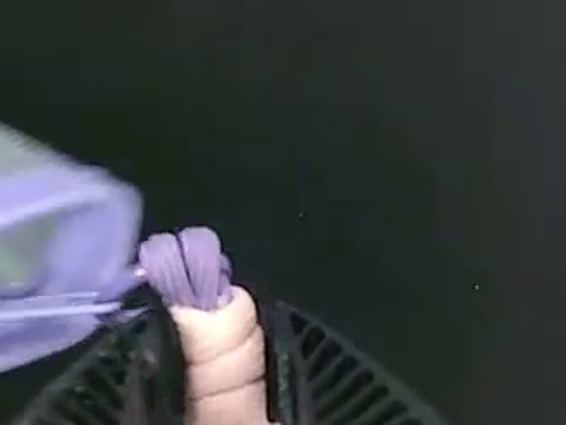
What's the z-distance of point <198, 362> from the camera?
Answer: The range from the camera to point <198, 362> is 13.6 cm.
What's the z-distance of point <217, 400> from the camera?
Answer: The range from the camera to point <217, 400> is 13.6 cm.
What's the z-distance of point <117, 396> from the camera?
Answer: The range from the camera to point <117, 396> is 11.0 cm.
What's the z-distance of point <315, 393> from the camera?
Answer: The range from the camera to point <315, 393> is 11.4 cm.
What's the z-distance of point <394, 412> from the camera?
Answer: The range from the camera to point <394, 412> is 10.9 cm.
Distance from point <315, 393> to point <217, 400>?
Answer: The real-world distance between point <217, 400> and point <315, 393> is approximately 2.8 cm.
